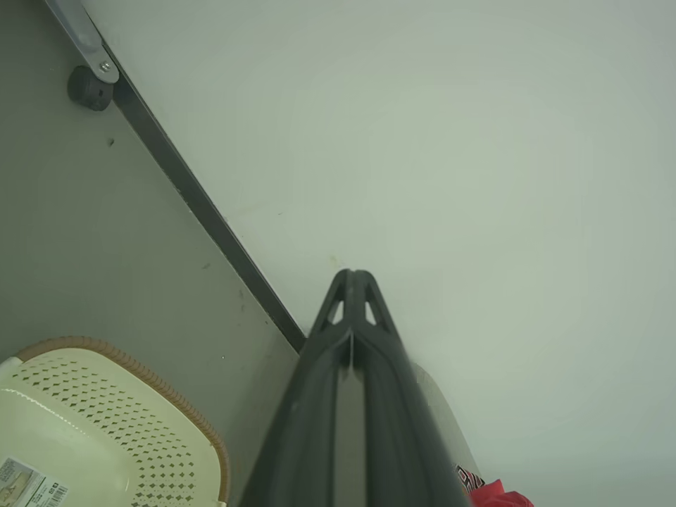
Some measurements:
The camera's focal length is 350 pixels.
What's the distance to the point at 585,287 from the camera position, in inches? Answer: 24.1 inches.
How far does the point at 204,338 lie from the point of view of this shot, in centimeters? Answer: 63.5 centimeters.
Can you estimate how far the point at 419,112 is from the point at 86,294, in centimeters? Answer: 54.0 centimeters.
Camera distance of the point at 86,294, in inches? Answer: 18.6 inches.
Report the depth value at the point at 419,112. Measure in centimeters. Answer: 51.0 centimeters.
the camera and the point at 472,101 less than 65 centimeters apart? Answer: Yep.
